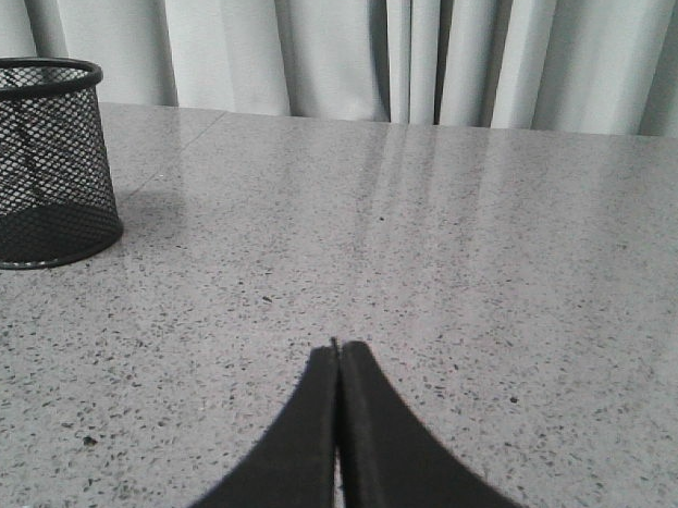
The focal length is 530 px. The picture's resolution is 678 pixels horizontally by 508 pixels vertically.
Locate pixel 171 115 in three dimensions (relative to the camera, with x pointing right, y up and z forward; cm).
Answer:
(-17.8, 14.7, 56.6)

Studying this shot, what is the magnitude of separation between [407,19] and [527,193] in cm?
24.7

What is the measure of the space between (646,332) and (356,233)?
0.551ft

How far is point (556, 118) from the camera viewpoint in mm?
602

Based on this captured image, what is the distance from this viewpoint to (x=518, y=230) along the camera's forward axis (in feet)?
1.165

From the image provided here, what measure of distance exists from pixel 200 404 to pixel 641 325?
210mm

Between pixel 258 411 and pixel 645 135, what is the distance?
0.567 metres

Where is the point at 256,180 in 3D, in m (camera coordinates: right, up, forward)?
(-0.065, 0.058, 0.418)

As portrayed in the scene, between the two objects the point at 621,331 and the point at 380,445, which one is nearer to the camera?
the point at 380,445

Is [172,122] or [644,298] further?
[172,122]

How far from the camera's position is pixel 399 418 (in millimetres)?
83

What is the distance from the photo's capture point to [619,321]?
267 millimetres

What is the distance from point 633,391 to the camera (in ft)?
0.732

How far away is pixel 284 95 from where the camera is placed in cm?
59.8

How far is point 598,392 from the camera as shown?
223 mm

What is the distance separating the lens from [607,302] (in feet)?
0.919

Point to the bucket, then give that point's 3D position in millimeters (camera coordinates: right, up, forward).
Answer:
(44, 164), at (-148, 45, 269)

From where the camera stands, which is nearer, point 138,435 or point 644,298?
point 138,435
